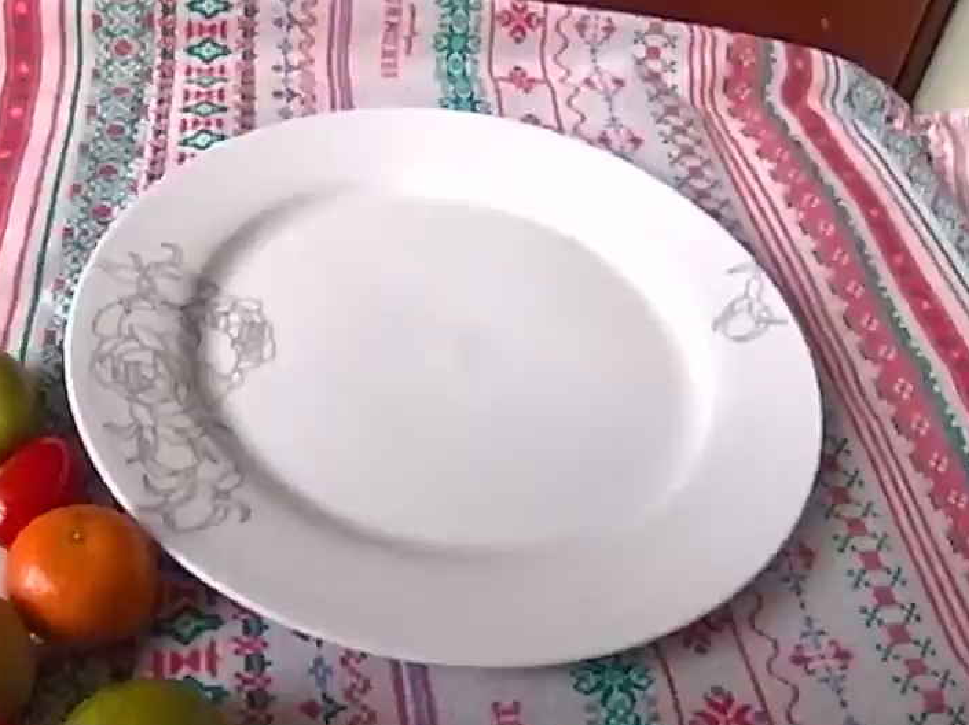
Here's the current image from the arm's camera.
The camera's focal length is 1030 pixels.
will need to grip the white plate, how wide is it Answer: 20.2 centimeters
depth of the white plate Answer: 27.4 centimeters
